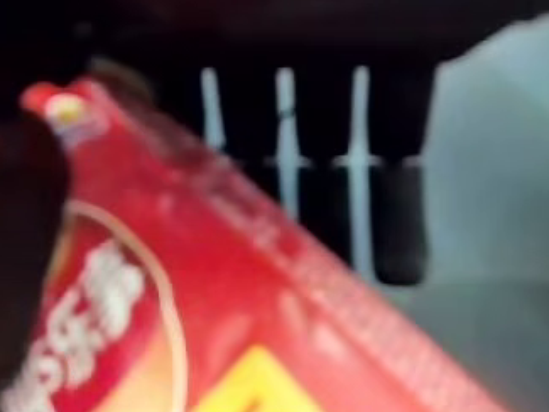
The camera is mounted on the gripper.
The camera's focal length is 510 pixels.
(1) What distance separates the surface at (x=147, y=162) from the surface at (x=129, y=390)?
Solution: approx. 0.039 meters
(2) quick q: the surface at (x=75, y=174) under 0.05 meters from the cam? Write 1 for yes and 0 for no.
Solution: 0
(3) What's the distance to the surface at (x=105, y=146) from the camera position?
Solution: approx. 0.093 meters
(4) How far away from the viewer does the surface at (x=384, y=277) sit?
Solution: approx. 0.121 meters
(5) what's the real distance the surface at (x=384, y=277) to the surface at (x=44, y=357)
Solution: approx. 0.072 meters
